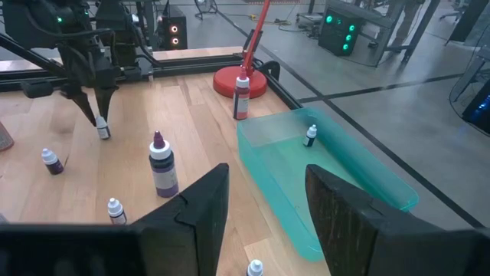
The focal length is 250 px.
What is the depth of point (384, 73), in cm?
291.3
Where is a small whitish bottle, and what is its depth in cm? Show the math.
Position in the image: (310, 136)
Endpoints: (306, 145), (315, 125)
Apparent size = √((315 - 306)² + (145 - 125)²) = 22 px
True size ≈ 4.6 cm
Depth = focal length × true size / apparent size = 250 × 4.6 / 22 = 52.3 cm
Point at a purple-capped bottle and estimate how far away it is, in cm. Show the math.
Position in the image: (162, 163)
Endpoints: (151, 166), (174, 162)
Apparent size = √((174 - 151)² + (166 - 162)²) = 23 px
True size ≈ 3.1 cm
Depth = focal length × true size / apparent size = 250 × 3.1 / 23 = 33.7 cm
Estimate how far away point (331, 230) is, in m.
0.08
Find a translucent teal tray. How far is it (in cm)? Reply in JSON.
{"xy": [276, 157], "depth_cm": 48.5}
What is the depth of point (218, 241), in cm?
8.7
